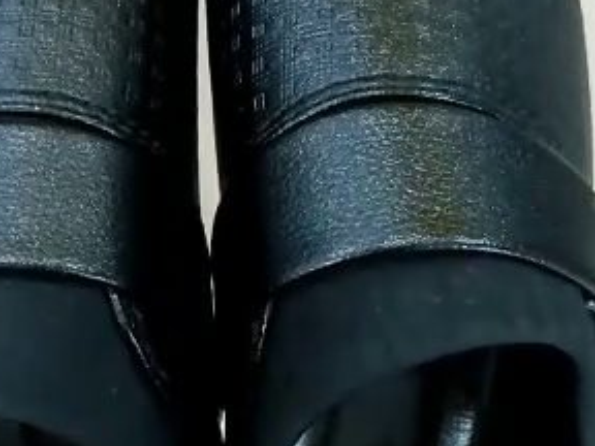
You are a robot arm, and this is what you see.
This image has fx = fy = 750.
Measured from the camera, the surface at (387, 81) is 0.109 m away.
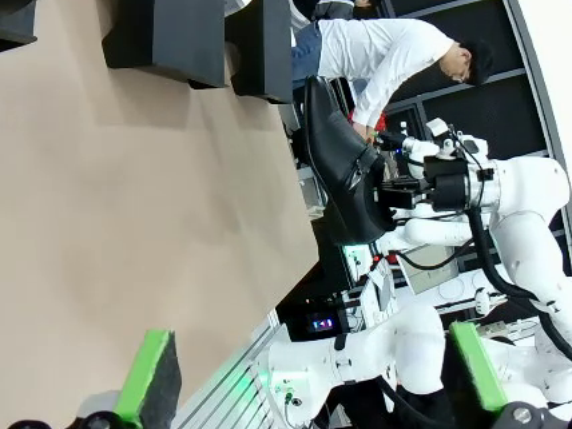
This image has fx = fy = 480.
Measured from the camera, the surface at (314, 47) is 2.311 m away.
